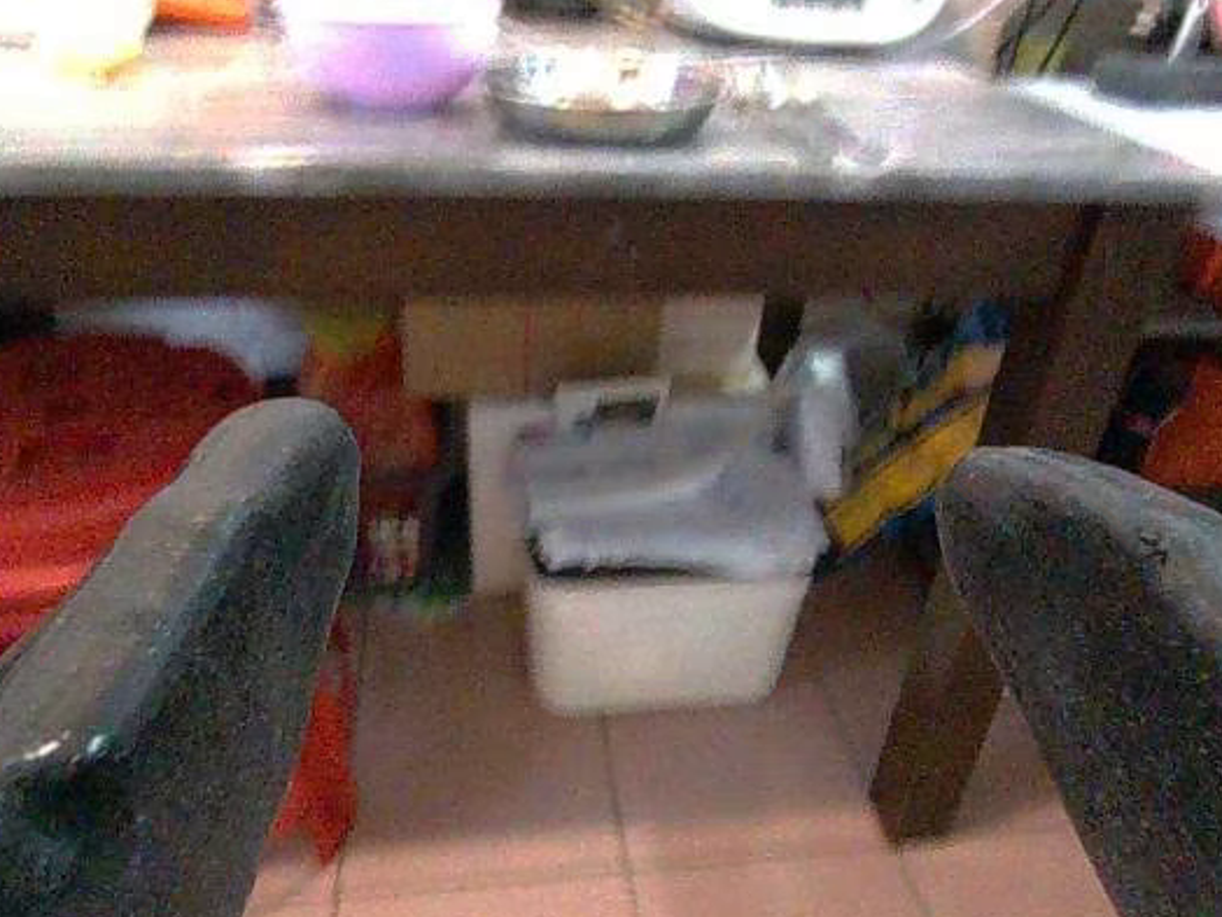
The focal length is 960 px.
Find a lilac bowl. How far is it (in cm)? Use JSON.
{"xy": [369, 68], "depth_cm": 58.7}
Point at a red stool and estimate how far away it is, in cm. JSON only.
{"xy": [5, 467], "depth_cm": 73.4}
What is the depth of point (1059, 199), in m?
0.603
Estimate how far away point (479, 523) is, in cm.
124.2
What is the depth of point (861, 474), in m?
1.190
